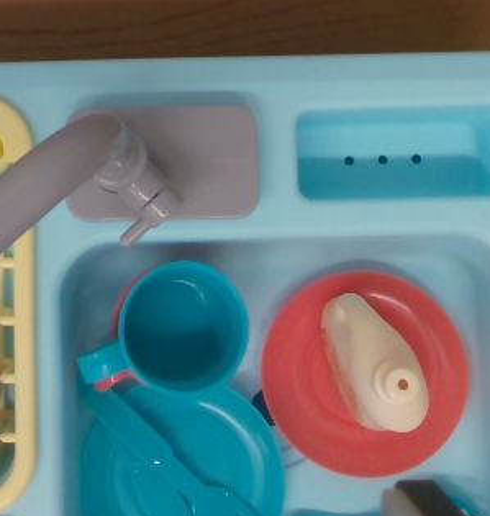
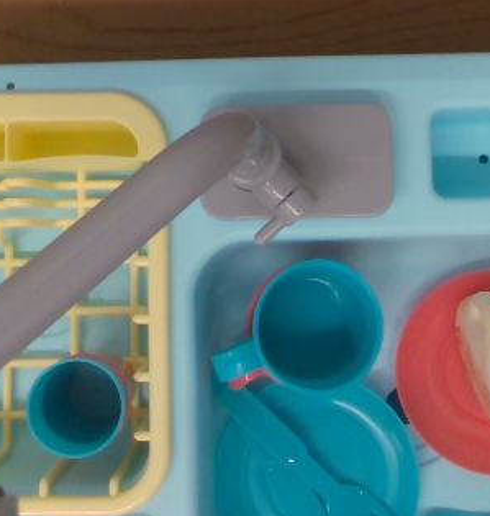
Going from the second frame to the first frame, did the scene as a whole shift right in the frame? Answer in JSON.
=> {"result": "no"}
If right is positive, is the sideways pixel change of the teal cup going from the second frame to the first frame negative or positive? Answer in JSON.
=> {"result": "negative"}
